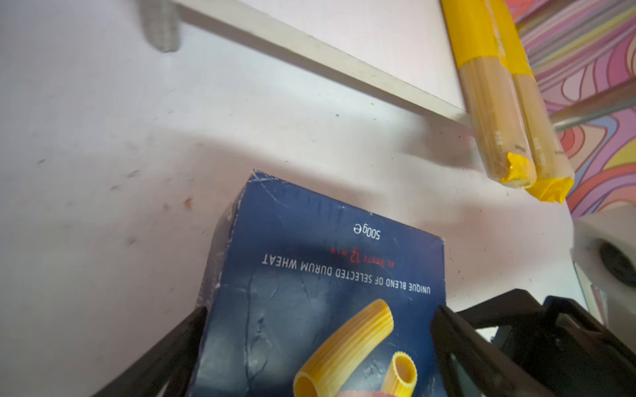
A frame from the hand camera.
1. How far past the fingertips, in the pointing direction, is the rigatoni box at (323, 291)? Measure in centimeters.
around 1.1 centimetres
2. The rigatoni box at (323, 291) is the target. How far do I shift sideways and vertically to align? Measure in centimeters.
right by 0.2 centimetres, then up by 0.5 centimetres
